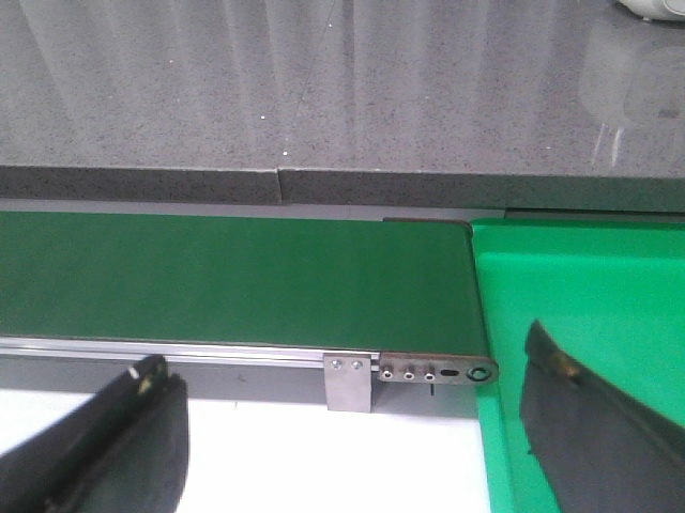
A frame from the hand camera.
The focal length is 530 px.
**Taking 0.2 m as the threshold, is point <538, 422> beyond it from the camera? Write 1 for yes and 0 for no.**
0

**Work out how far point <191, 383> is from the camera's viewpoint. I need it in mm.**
Close to 434 mm.

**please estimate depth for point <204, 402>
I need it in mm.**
420 mm or so.

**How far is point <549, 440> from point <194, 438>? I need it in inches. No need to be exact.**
It's about 14 in.

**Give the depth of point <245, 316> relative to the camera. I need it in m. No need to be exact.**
I'd estimate 0.39 m.

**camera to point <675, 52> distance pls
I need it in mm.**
707 mm or so.

